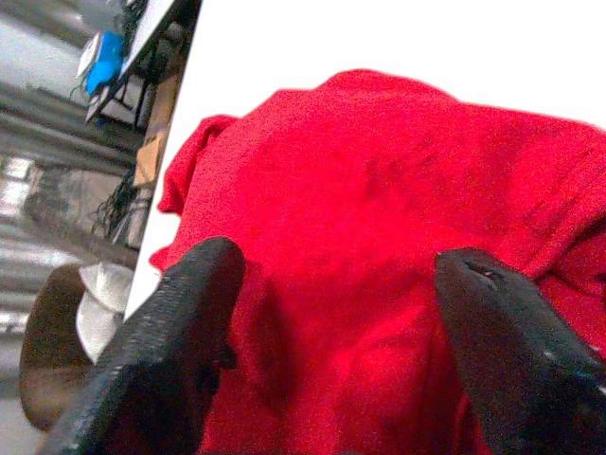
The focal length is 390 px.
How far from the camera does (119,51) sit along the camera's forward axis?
1.184 m

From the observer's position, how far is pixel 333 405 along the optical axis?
10.6 centimetres

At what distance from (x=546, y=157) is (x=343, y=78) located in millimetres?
137

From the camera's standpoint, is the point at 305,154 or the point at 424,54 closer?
the point at 305,154

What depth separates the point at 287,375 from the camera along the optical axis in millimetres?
112

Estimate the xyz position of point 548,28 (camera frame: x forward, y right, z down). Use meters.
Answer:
(0.164, 0.104, -0.085)

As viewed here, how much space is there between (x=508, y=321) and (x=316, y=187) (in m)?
0.073

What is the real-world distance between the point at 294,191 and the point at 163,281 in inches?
2.43

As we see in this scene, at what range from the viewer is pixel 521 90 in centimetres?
16.1

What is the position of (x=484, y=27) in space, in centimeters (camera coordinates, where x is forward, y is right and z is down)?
(19.0, 8.9, -9.9)

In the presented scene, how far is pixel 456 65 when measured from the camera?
0.196 metres

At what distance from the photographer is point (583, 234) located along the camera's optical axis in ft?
0.327

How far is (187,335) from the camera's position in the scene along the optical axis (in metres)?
0.063

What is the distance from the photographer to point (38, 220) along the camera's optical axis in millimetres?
1038

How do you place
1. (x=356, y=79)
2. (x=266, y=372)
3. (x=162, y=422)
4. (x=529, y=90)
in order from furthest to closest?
(x=356, y=79) > (x=529, y=90) > (x=266, y=372) > (x=162, y=422)

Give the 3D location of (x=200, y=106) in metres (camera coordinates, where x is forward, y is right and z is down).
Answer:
(0.529, -0.145, -0.165)

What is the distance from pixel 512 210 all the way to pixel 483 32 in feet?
0.412

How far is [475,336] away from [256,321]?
0.060 m

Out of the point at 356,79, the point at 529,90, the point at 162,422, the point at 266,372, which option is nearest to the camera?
the point at 162,422

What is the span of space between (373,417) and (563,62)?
15.3 centimetres

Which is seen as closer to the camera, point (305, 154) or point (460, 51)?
point (305, 154)

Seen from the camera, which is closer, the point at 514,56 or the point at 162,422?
the point at 162,422

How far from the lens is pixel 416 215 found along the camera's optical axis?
0.378ft
